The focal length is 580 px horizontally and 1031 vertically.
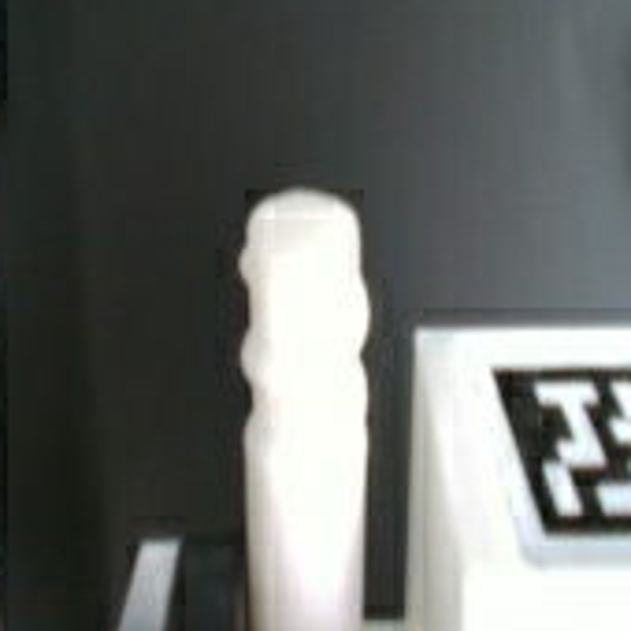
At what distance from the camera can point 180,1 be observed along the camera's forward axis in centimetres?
20.1

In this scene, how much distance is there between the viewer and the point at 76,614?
180mm

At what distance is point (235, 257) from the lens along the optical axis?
189 mm

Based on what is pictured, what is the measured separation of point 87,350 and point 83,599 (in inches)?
1.70

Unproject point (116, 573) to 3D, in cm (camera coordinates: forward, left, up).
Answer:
(18.1, 6.1, -4.4)

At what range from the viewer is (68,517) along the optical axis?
7.24 inches

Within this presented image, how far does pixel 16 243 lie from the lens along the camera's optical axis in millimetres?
196

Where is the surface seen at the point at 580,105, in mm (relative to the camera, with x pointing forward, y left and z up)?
(185, -84, 37)

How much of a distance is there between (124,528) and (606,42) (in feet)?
0.572

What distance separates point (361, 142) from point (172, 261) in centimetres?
6.6

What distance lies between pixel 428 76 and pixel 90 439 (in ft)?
0.416

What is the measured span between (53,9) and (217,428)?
104 mm

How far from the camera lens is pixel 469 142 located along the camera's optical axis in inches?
7.36

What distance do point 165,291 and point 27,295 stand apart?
4.6cm

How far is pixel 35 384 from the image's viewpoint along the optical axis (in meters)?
0.190

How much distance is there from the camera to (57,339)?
0.191 m

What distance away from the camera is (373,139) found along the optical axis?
0.190 metres

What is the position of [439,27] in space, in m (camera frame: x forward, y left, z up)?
(0.192, -0.041, 0.053)
